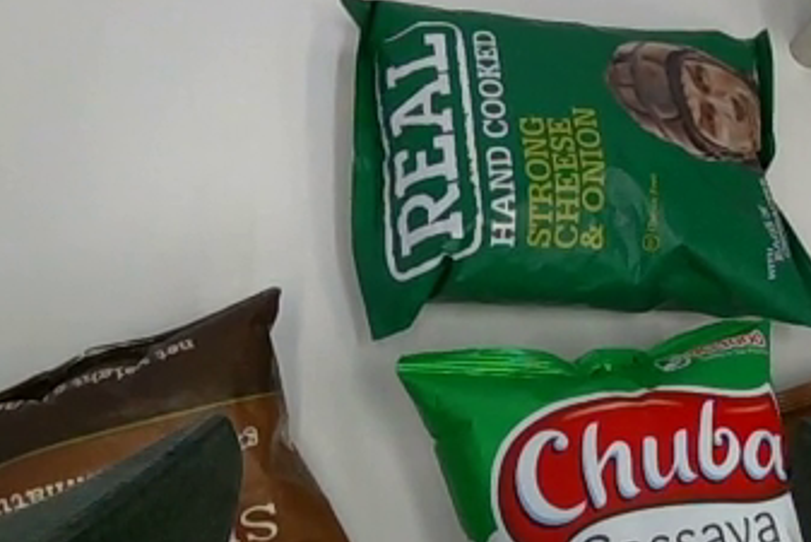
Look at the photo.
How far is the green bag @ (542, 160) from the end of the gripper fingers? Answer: 30.1 cm
